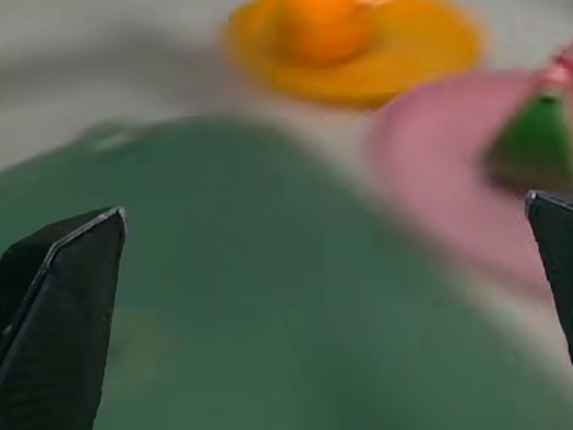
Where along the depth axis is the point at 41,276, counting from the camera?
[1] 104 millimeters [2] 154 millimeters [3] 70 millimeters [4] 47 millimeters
3
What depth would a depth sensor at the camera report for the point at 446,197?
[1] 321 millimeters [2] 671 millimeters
1
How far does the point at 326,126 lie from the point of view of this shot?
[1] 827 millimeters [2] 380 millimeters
2
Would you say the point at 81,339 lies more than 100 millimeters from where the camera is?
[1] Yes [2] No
2
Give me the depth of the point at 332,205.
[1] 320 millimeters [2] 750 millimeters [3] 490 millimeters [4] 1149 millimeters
1
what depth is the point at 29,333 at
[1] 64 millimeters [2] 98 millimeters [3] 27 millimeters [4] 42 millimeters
1
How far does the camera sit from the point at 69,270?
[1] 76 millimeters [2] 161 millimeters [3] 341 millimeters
1
